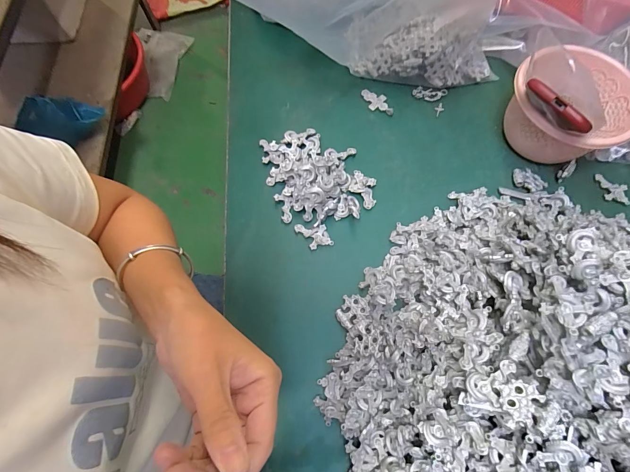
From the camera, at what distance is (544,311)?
0.262 m

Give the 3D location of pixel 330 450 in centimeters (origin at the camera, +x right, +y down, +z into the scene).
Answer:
(1.5, 21.6, 32.8)

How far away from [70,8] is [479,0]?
1.506 metres

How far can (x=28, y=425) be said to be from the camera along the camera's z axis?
177mm

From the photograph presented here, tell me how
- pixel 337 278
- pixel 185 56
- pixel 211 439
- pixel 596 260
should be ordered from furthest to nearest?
1. pixel 185 56
2. pixel 337 278
3. pixel 596 260
4. pixel 211 439

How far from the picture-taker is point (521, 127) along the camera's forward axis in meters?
0.421

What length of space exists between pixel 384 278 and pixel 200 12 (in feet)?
5.784

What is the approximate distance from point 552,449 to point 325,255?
0.269 meters

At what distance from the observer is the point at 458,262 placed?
361mm

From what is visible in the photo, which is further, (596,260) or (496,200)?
(496,200)

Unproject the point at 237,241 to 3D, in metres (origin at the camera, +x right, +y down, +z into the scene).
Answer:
(-0.098, 0.007, 0.410)

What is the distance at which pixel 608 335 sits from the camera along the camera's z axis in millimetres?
261

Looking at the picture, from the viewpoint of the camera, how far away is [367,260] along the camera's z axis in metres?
0.400

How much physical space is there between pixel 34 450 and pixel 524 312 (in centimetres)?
36.3

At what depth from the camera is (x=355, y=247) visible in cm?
41.1

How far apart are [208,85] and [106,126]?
1.788 ft

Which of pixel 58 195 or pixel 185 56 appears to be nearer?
pixel 58 195

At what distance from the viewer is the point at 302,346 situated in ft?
1.196

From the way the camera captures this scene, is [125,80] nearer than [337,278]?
No

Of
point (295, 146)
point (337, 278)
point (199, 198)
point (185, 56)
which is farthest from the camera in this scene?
point (185, 56)

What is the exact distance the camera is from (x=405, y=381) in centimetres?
32.3

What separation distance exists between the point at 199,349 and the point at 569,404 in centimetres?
28.4

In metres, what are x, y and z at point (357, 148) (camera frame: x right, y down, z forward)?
(0.059, -0.122, 0.455)
